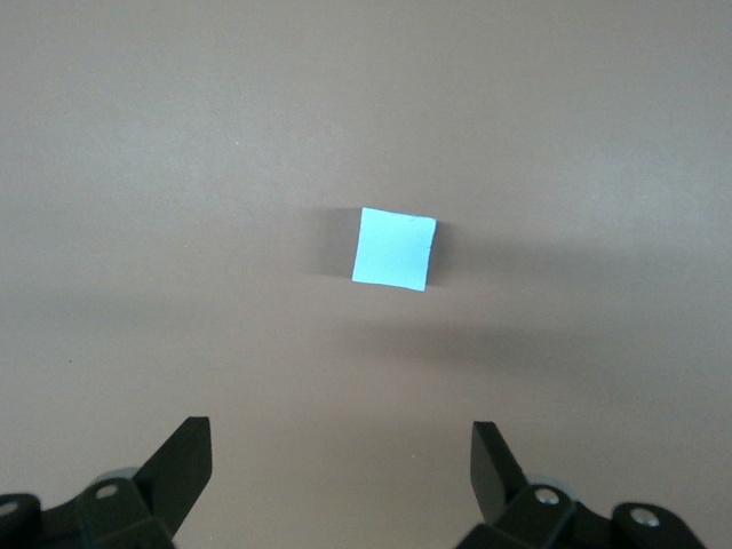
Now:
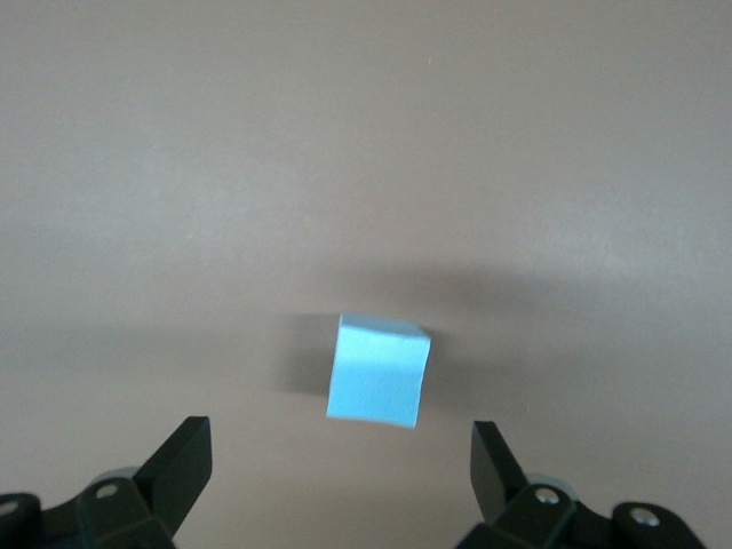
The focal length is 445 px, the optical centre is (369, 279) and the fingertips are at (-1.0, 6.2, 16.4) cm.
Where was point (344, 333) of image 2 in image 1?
[365, 219]
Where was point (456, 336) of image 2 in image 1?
[462, 227]
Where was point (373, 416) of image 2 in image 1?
[388, 283]
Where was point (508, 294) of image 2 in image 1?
[508, 191]
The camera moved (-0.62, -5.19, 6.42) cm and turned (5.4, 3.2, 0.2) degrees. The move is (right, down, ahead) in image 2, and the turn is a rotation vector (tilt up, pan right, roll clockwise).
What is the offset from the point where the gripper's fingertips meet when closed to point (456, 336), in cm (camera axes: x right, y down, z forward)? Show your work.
Match in image 1: (462, 227)
Lens distortion: small
Corrected for the turn = (462, 227) rotated by (-5.4, -3.2, -0.2) degrees = (436, 269)
Parallax in y = 269 - 336 = -67 px
Pixels from centre = 269 - 279 = -10 px
Depth = (focal length * move down - pixels from centre * move ahead) / parallax = (445 * (-5.19) - (-10) * 6.42) / (-67) = (-2309.55 - (-64.2)) / (-67) = -2245.35 / (-67) = 33.5 cm
Right of the camera = (x - centre x) * depth / focal length = (456 - 369) * 33.5 / 445 = 6.5 cm
Down from the camera = (y - centre y) * depth / focal length = (336 - 279) * 33.5 / 445 = 4.3 cm
Offset = (right, down, depth) - fingertips = (6.5, 4.3, 33.5) - (-1.0, 6.2, 16.4) = (7.5, -1.9, 17.1) cm
Between the fingers? no
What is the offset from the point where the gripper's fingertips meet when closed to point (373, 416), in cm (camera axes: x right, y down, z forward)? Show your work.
Match in image 1: (388, 283)
Lens distortion: small
Corrected for the turn = (388, 283) rotated by (-5.4, -3.2, -0.2) degrees = (363, 325)
Parallax in y = 325 - 416 = -91 px
Pixels from centre = 325 - 279 = 46 px
Depth = (focal length * move down - pixels from centre * move ahead) / parallax = (445 * (-5.19) - 46 * 6.42) / (-91) = (-2309.55 - 295.32) / (-91) = -2604.87 / (-91) = 28.6 cm
Right of the camera = (x - centre x) * depth / focal length = (373 - 369) * 28.6 / 445 = 0.3 cm
Down from the camera = (y - centre y) * depth / focal length = (416 - 279) * 28.6 / 445 = 8.8 cm
Offset = (right, down, depth) - fingertips = (0.3, 8.8, 28.6) - (-1.0, 6.2, 16.4) = (1.3, 2.6, 12.2) cm
Between the fingers? no
